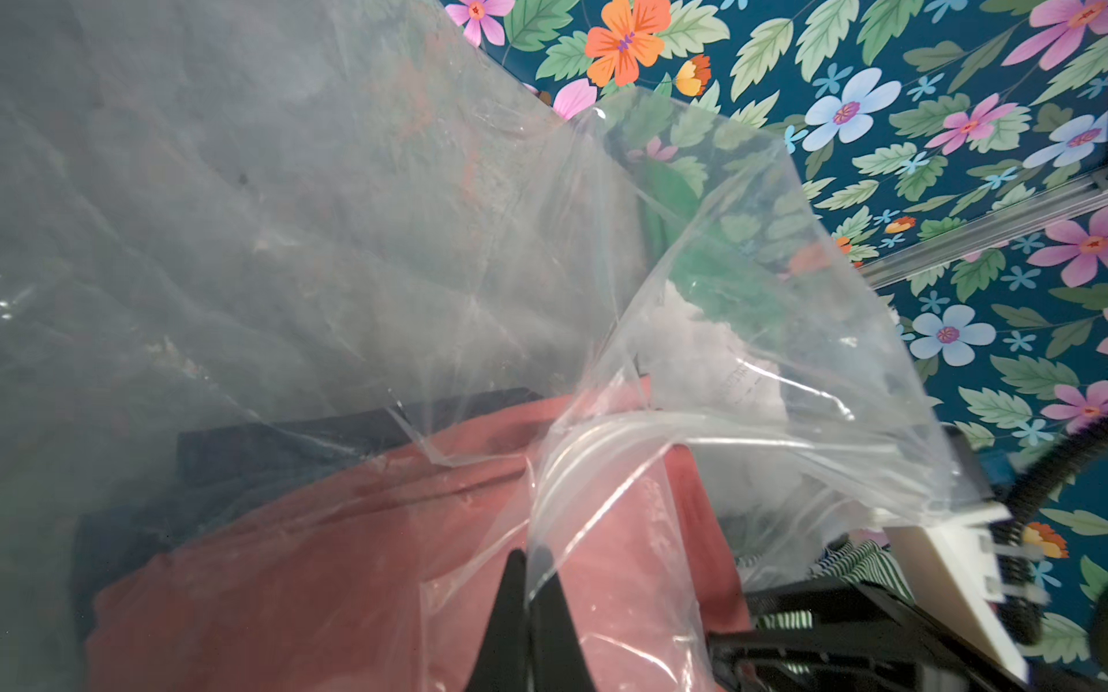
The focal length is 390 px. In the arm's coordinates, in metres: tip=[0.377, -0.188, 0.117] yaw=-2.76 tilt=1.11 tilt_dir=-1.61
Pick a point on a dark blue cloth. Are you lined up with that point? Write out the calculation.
Dark blue cloth: at (269, 443)
Going straight down, the gripper lands at: (387, 567)
Offset right in the image ~ -0.056 m
Offset up in the image ~ 0.041 m
Image right, in the arm's axes = (cos(yaw), sin(yaw)) = (cos(-2.76), sin(-2.76)) = (-0.928, -0.372)
Image up, in the arm's axes = (-sin(yaw), cos(yaw)) = (0.372, -0.928)
Move = offset right * image right + offset up * image up = -0.056 * (-0.928, -0.372) + 0.041 * (0.372, -0.928) = (0.067, -0.017) m
Target = tip + move = (0.377, -0.188) + (0.067, -0.017) = (0.444, -0.205) m
Distance to move = sqrt(0.067**2 + (-0.017)**2) = 0.069 m
Lined up (within 0.02 m)? 0.069 >= 0.02, so no
